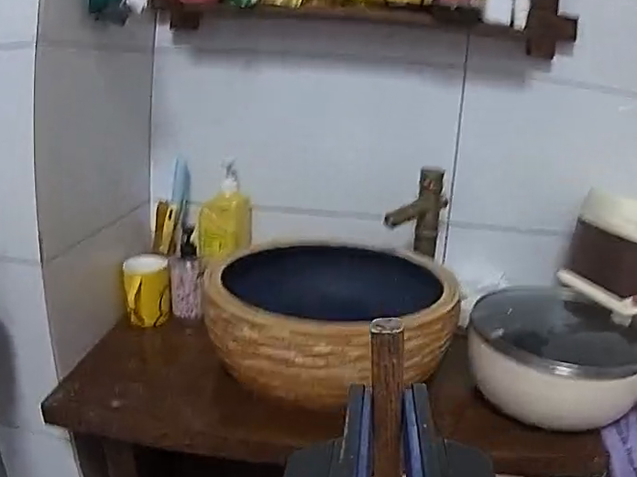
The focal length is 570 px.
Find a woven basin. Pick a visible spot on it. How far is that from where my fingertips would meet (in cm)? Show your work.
Where the fingertips would meet: at (383, 402), depth: about 13.1 cm
Woven basin: at (345, 286), depth: about 96.7 cm
Ahead = object depth - fingertip depth = 96.7 - 13.1 = 83.6 cm
Right of the fingertips: about -6.5 cm
Down from the fingertips: about 1.8 cm
Total distance = sqrt(ahead^2 + right^2 + down^2) = sqrt(83.6^2 + (-6.5)^2 + 1.8^2) = 83.9 cm
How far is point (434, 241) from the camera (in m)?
1.005
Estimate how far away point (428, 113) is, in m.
1.014
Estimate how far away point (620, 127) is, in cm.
102.3
